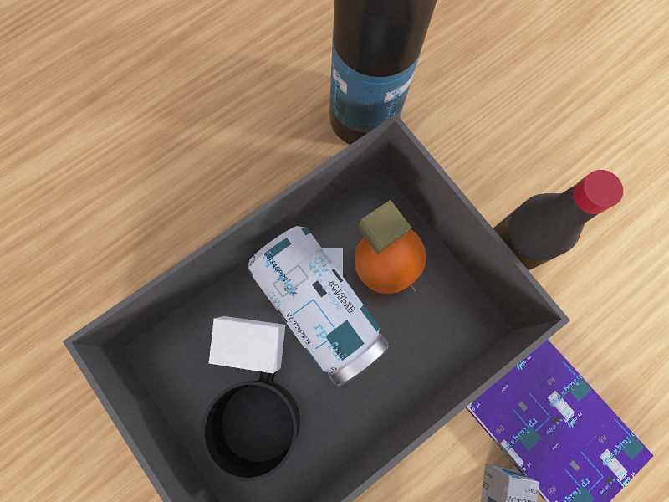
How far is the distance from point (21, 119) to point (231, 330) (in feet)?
1.337

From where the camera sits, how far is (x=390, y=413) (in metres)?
0.559

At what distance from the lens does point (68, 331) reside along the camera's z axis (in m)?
0.571

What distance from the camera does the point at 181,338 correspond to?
57.1cm

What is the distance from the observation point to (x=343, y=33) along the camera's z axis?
45.1 centimetres

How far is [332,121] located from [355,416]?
1.140 ft

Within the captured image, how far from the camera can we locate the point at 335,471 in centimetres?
54.3

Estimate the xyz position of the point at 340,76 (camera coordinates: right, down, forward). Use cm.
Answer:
(0.6, -17.6, 51.5)

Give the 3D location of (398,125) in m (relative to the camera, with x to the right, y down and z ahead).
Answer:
(0.065, -0.126, 0.514)

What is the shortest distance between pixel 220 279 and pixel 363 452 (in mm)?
248

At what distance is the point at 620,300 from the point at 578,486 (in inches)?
8.49

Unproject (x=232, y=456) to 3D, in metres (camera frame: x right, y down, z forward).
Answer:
(-0.104, 0.211, 0.523)

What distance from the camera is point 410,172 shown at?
56.2 cm

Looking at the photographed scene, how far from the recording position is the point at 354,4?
0.409 meters

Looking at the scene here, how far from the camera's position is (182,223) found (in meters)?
0.605

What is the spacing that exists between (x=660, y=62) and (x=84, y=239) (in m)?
0.770

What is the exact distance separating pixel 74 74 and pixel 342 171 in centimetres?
38.1

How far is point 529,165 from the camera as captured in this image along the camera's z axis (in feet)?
2.091

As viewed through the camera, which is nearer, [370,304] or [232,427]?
[232,427]
